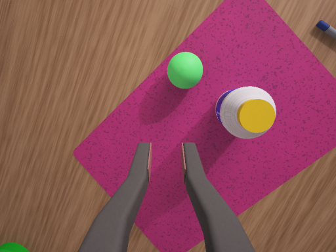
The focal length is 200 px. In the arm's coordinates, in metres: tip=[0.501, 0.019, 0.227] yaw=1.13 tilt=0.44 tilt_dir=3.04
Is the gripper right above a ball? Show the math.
Ball: pixel (185, 70)
Going straight down, the gripper lands at: (186, 116)
Offset right in the image ~ 0.001 m
Offset up in the image ~ 0.061 m
Image right, in the arm's axes = (cos(yaw), sin(yaw)) = (cos(1.13), sin(1.13)) = (0.427, 0.904)
Image up, in the arm's axes = (-sin(yaw), cos(yaw)) = (-0.904, 0.427)
Move = offset right * image right + offset up * image up = 0.001 * (0.427, 0.904) + 0.061 * (-0.904, 0.427) = (-0.055, 0.027) m
Target = tip + move = (0.501, 0.019) + (-0.055, 0.027) = (0.446, 0.046) m
Distance to move = sqrt((-0.055)**2 + 0.027**2) = 0.061 m
Lined up (within 0.02 m)? 0.061 >= 0.02, so no
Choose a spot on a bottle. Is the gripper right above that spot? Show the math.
Bottle: pixel (246, 113)
Going straight down, the gripper lands at: (186, 116)
Offset right in the image ~ 0.060 m
Offset up in the image ~ 0.014 m
Image right, in the arm's axes = (cos(yaw), sin(yaw)) = (cos(1.13), sin(1.13)) = (0.427, 0.904)
Image up, in the arm's axes = (-sin(yaw), cos(yaw)) = (-0.904, 0.427)
Move = offset right * image right + offset up * image up = 0.060 * (0.427, 0.904) + 0.014 * (-0.904, 0.427) = (0.013, 0.060) m
Target = tip + move = (0.501, 0.019) + (0.013, 0.060) = (0.514, 0.079) m
Distance to move = sqrt(0.013**2 + 0.060**2) = 0.061 m
Lined up (within 0.02 m)? 0.061 >= 0.02, so no
